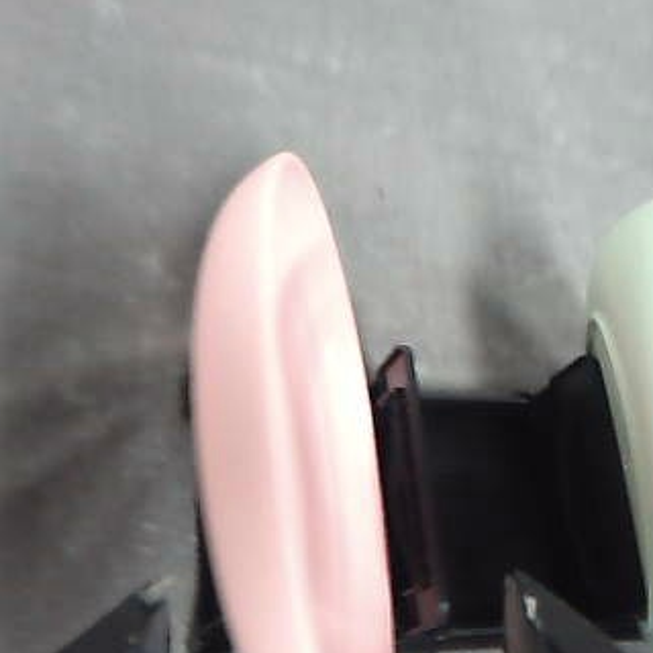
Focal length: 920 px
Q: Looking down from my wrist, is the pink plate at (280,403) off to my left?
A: Yes.
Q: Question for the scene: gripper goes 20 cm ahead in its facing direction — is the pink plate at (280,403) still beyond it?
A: No.
